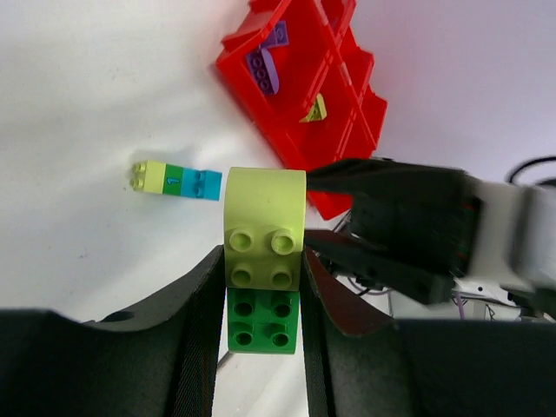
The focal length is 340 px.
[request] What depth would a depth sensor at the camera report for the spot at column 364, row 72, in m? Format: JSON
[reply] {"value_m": 0.638}
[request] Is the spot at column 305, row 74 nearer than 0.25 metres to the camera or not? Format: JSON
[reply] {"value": false}
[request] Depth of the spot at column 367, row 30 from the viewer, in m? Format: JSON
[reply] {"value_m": 0.722}
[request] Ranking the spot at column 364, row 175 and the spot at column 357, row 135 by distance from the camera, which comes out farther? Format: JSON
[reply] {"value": "spot at column 357, row 135"}
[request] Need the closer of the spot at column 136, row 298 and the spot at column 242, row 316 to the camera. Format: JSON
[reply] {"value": "spot at column 242, row 316"}
